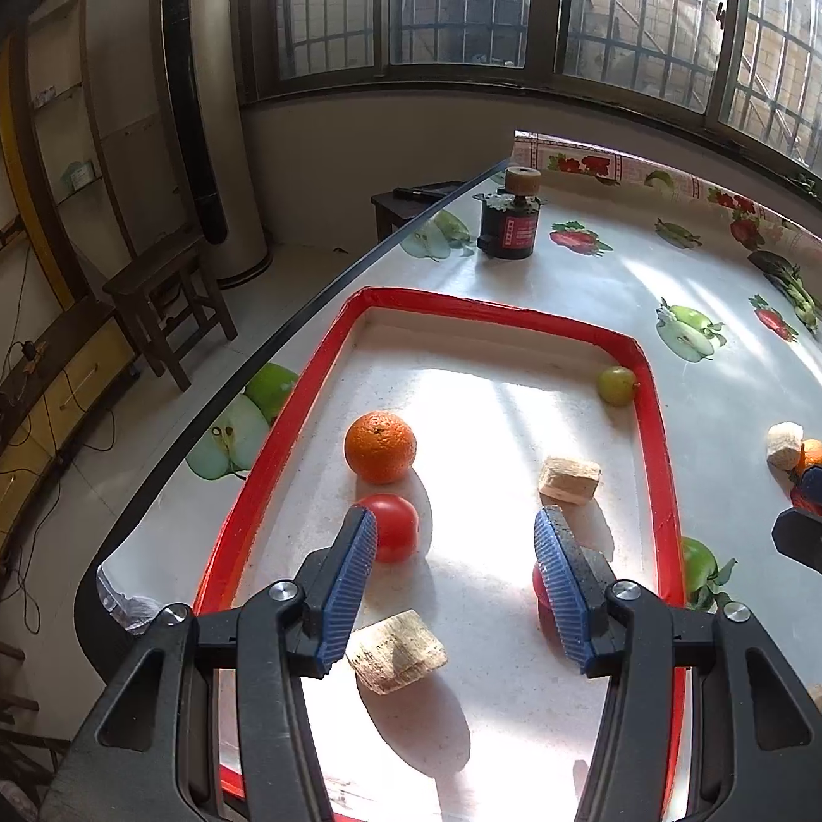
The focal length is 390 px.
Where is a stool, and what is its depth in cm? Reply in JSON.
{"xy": [157, 265], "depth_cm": 96.4}
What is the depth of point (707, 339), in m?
0.308
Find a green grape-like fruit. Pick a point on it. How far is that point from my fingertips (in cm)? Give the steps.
Where the fingertips would meet: at (453, 516), depth ≈ 13.1 cm
Green grape-like fruit: at (616, 384), depth ≈ 23.7 cm
Ahead = object depth − fingertip depth = 23.7 − 13.1 = 10.6 cm
Right of the fingertips ≈ 10.6 cm
Down from the fingertips ≈ -5.4 cm
Straight-line distance = √(ahead² + right² + down²) = √(10.6² + 10.6² + (-5.4)²) = 15.9 cm
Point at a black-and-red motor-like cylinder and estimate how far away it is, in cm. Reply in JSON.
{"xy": [509, 219], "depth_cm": 33.3}
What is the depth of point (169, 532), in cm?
16.6
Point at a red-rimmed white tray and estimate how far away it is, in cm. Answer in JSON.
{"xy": [657, 443], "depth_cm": 20.2}
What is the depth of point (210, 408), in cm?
21.5
